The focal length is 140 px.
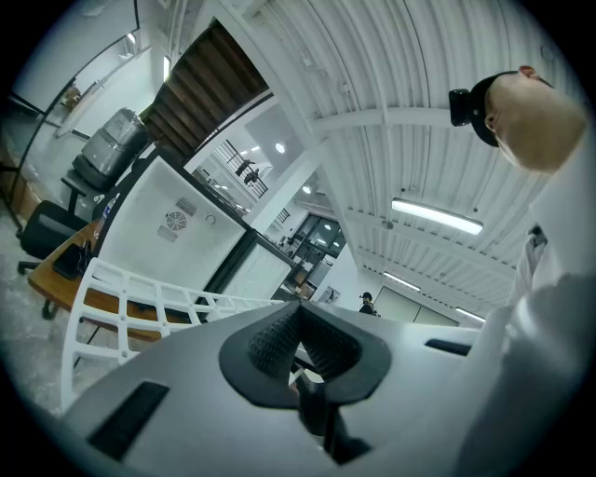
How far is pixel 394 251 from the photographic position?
10.395 feet

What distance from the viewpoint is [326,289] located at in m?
4.861

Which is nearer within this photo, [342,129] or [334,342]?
[334,342]

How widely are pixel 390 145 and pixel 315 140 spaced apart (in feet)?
3.251

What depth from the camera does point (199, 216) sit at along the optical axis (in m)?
0.547

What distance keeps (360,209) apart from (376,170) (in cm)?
108.0

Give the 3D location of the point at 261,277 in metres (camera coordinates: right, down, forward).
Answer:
(-0.173, 0.189, 0.626)

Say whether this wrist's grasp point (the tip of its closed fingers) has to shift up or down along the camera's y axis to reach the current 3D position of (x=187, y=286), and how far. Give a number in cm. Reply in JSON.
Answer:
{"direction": "down", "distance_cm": 17.1}

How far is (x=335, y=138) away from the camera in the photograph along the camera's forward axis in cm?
172.2

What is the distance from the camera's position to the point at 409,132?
103.8 cm

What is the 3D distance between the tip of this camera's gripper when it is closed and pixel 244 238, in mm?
454

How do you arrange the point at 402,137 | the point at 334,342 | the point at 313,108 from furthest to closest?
the point at 313,108
the point at 402,137
the point at 334,342

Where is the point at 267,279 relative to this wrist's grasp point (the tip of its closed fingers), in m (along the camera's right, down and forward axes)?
(-0.162, 0.159, 0.565)

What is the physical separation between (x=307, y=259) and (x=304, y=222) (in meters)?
1.323

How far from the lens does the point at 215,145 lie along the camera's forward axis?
3.747 feet

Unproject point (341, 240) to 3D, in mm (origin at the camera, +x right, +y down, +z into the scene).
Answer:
(1503, 153, 4830)

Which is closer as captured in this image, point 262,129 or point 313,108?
point 313,108

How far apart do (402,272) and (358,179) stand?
327.3 centimetres

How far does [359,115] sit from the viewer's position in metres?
1.096

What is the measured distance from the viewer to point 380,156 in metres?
1.532

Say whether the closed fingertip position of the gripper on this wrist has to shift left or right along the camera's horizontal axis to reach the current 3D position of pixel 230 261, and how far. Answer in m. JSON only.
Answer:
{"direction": "left", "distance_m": 0.255}

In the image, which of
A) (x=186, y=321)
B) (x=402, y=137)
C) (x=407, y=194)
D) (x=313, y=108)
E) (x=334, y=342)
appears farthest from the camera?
(x=407, y=194)

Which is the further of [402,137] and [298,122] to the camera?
[298,122]

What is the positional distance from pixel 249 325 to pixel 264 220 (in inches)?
60.90

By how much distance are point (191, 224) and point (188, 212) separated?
0.181ft

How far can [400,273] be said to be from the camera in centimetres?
371.1

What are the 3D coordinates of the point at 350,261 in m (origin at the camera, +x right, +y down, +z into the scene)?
(1.961, 0.940, 5.081)
